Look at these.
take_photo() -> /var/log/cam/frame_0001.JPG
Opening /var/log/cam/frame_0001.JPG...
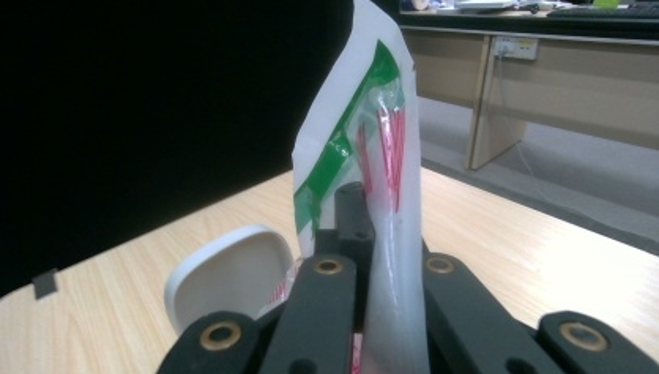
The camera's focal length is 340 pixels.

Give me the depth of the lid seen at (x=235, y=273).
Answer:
19.0 cm.
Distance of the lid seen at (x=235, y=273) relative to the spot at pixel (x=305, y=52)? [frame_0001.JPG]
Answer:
67.2 cm.
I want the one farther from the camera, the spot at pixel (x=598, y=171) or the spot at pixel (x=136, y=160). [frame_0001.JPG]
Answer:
The spot at pixel (x=598, y=171).
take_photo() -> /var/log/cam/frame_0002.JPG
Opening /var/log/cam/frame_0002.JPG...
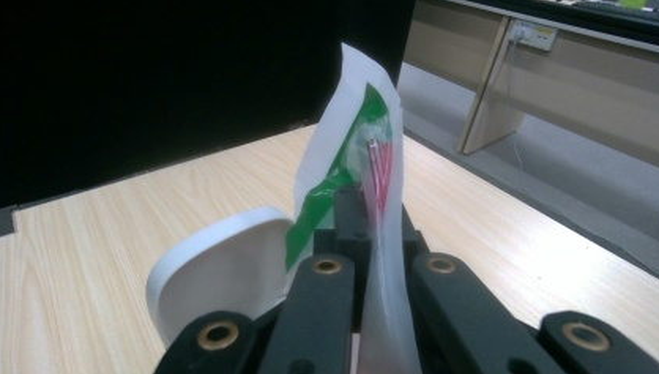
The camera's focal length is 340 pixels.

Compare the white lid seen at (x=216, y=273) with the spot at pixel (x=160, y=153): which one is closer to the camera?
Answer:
The white lid seen at (x=216, y=273).
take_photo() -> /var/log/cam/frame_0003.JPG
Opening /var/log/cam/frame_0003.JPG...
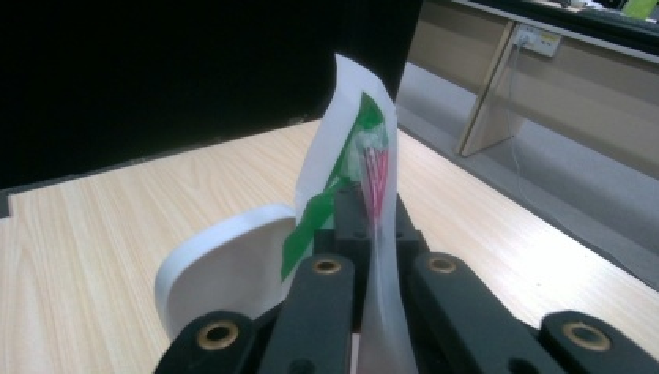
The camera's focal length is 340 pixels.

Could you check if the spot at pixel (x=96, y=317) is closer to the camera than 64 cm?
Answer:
Yep.
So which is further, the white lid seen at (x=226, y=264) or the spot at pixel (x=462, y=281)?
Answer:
The white lid seen at (x=226, y=264).
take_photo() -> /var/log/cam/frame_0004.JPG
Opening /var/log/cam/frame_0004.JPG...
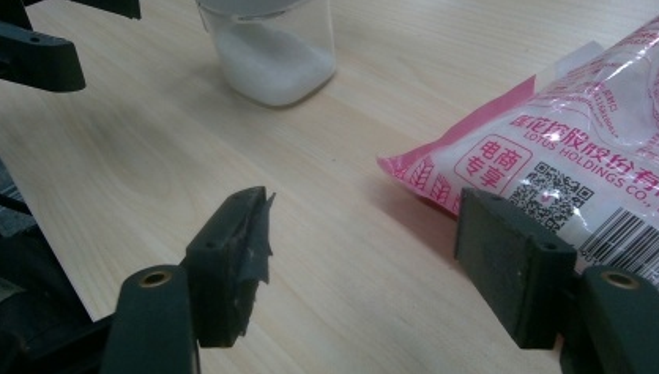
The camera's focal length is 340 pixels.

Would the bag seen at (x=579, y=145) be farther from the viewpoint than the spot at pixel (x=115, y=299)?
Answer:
Nope.
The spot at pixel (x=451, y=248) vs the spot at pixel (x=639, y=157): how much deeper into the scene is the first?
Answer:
4.7 cm.
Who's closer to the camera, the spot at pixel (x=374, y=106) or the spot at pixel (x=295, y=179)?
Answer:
The spot at pixel (x=295, y=179).
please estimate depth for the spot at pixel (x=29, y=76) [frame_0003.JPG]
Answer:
48.2 cm.
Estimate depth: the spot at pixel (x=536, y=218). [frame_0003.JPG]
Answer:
46.0 cm.
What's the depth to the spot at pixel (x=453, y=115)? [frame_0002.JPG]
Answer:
214.8 cm.
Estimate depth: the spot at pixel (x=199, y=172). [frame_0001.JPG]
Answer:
70.9 cm.
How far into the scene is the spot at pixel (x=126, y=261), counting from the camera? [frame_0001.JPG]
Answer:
44.5 cm.
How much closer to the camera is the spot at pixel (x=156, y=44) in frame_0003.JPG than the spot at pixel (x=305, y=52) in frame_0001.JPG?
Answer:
20.8 cm.
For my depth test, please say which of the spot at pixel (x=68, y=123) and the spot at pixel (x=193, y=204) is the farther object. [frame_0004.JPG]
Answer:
The spot at pixel (x=68, y=123).
